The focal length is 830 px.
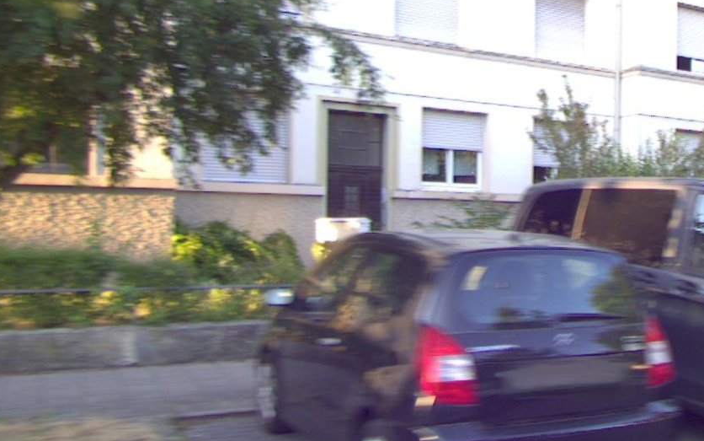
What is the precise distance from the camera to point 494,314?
12.2 ft

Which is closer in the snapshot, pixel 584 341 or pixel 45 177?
pixel 584 341

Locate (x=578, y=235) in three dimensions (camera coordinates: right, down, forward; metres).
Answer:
(1.21, 0.08, 4.31)

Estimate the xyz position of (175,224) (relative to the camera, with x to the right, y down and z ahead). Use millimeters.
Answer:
(-2940, 75, 15280)

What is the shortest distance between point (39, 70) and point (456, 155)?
33.0 ft

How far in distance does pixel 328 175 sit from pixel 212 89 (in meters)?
7.51

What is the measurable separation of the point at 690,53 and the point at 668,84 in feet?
10.9

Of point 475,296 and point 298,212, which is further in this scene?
point 298,212

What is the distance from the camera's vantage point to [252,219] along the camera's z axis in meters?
16.3

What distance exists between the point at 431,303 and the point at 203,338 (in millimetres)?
5564

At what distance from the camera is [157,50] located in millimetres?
9621

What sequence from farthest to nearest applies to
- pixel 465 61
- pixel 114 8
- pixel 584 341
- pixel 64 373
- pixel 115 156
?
pixel 465 61 → pixel 115 156 → pixel 114 8 → pixel 64 373 → pixel 584 341

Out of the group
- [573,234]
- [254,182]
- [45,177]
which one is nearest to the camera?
[573,234]

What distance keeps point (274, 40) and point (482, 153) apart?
8514mm

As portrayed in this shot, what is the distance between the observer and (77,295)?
886 centimetres

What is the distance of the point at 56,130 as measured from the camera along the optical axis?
10.1m

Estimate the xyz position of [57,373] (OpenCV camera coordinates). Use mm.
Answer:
(-2568, 1326, 8165)

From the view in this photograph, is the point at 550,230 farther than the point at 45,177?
No

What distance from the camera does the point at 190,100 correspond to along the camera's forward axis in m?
11.4

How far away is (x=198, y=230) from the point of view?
15.4 m

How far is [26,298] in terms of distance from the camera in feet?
28.7

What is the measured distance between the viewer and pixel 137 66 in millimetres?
9770

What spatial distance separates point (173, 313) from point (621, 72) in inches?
542
